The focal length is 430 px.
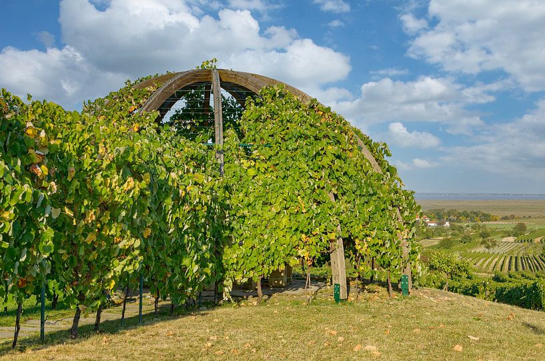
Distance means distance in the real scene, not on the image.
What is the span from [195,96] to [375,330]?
10482 mm

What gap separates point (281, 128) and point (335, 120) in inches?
65.3

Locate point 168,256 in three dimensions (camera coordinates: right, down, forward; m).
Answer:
(-2.11, 1.55, 8.67)

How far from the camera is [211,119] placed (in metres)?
15.1

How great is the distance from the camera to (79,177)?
257 inches

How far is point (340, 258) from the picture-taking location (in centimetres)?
1109

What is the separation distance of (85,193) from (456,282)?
45.3 metres

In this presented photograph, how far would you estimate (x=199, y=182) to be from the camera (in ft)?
32.2

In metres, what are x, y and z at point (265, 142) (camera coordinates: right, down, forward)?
(-0.18, -1.02, 11.54)

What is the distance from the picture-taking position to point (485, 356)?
6469mm

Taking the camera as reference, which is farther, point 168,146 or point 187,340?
point 168,146

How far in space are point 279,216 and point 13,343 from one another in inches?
246

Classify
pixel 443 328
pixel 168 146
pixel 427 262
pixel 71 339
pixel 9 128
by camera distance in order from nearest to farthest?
1. pixel 9 128
2. pixel 71 339
3. pixel 443 328
4. pixel 168 146
5. pixel 427 262

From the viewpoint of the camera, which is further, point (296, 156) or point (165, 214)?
point (296, 156)

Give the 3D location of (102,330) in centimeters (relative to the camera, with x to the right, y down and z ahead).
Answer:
(-298, 263, 749)

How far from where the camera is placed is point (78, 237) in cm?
655

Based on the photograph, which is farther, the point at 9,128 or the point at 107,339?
the point at 107,339

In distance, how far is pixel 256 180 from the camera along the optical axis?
1095 centimetres

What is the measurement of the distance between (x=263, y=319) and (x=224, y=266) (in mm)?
2164

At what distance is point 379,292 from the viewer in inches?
501

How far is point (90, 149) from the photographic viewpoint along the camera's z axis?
22.6ft

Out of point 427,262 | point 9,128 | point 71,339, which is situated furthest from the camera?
point 427,262

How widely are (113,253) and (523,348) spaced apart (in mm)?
6896
